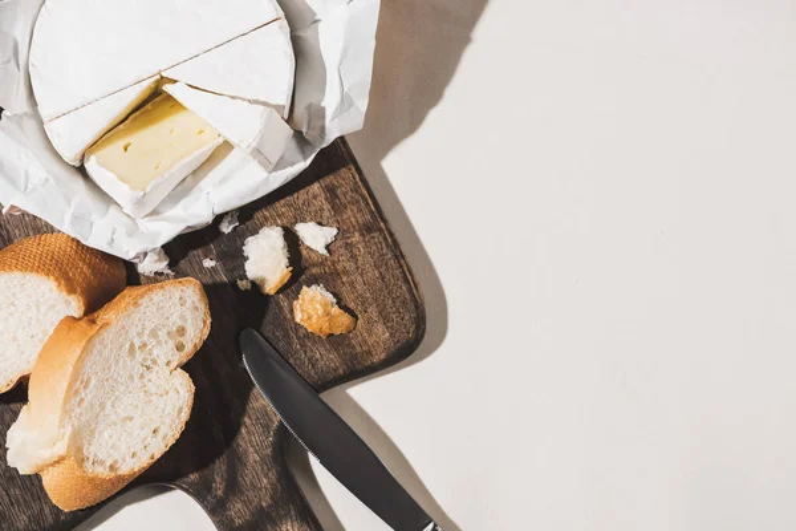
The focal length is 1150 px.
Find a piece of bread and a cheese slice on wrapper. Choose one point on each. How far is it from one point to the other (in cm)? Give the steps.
Piece of bread: pixel (110, 393), depth ≈ 47.6 cm
Cheese slice on wrapper: pixel (150, 154), depth ≈ 47.3 cm
Gap across the image ≈ 10.0 cm
Depth gap = 47.6 - 47.3 = 0.3 cm
Distance = √(gap across the image² + depth gap²) = √(10.0² + 0.3²) = 10.0 cm
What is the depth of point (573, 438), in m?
0.54
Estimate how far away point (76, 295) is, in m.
0.48
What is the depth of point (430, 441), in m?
0.54
